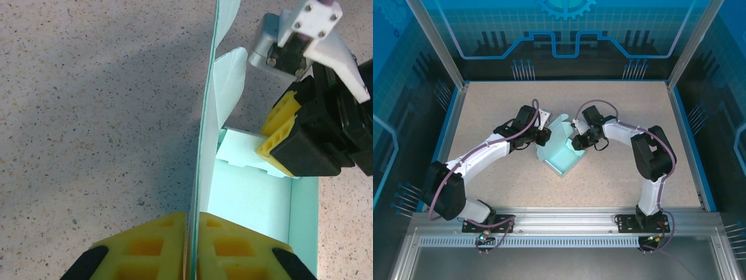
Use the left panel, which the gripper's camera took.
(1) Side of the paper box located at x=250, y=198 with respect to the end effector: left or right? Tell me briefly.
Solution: I'm going with right.
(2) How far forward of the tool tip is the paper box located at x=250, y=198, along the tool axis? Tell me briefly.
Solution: Looks like 12.3 centimetres.
